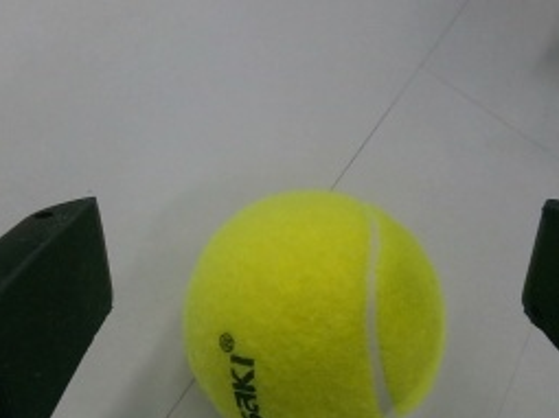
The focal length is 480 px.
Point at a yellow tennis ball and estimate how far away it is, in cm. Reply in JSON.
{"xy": [316, 322], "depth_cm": 9.4}
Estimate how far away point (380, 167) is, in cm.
19.2
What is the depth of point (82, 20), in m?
0.186
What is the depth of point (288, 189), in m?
0.178
